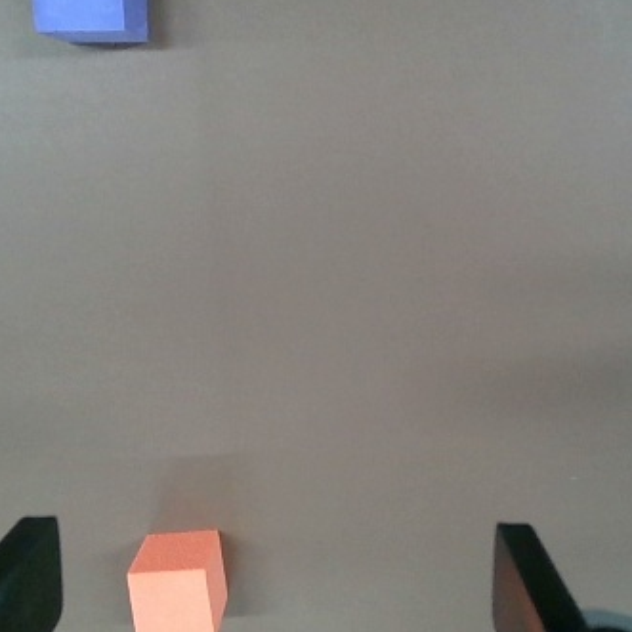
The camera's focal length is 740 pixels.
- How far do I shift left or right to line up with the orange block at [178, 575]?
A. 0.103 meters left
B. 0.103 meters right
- A. 0.103 meters left
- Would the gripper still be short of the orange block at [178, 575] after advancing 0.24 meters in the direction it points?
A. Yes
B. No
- A. Yes
